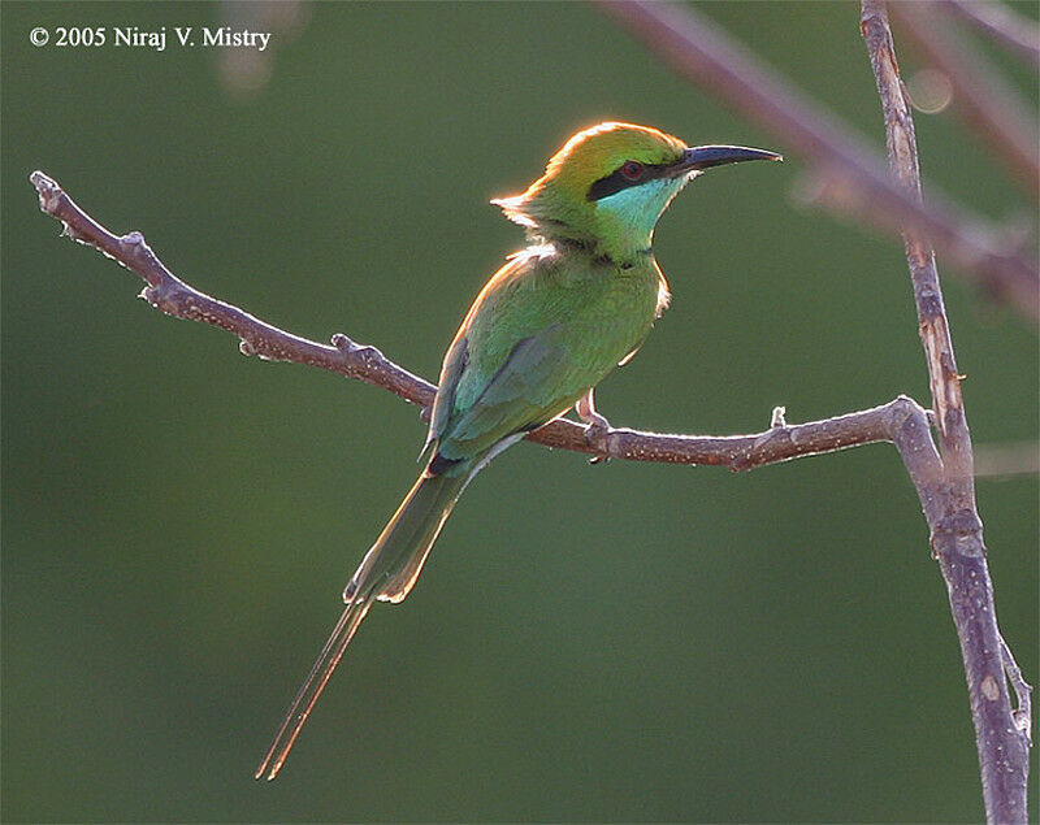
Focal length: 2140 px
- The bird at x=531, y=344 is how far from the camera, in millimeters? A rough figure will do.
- approximately 564 millimeters
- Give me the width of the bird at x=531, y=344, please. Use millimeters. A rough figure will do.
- approximately 49 millimeters
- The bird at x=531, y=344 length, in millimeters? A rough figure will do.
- approximately 205 millimeters
